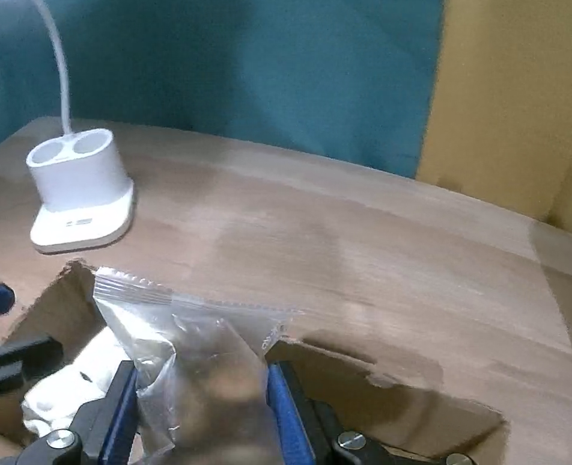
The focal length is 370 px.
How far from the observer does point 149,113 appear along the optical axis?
455mm

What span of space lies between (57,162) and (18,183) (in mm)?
167

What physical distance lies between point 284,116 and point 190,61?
12.1cm

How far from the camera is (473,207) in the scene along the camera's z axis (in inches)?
14.12

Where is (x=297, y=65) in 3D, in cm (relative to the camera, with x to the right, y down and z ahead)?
(1.7, -16.5, 34.4)

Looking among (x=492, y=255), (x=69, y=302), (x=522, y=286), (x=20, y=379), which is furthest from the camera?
(x=492, y=255)

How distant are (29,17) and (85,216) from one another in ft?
1.095

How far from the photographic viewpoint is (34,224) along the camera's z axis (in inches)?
11.93

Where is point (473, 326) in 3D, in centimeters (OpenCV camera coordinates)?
(14.7, 6.6, 25.3)

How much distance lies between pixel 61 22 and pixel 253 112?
287mm

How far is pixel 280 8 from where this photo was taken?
302mm

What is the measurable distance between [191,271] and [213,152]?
0.599ft

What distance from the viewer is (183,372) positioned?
0.096 metres

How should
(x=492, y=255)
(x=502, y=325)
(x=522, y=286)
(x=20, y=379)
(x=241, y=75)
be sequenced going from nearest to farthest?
(x=20, y=379)
(x=502, y=325)
(x=522, y=286)
(x=492, y=255)
(x=241, y=75)

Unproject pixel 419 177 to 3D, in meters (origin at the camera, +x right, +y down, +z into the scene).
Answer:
(0.148, -0.061, 0.388)

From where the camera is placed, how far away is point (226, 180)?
378mm

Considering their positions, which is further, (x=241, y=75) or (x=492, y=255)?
(x=241, y=75)

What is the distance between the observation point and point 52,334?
18.3 cm

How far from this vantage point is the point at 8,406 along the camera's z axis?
15.1cm

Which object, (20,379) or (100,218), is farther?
(100,218)

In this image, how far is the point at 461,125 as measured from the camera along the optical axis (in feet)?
1.052

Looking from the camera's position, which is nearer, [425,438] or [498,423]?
[498,423]

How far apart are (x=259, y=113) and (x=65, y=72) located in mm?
212
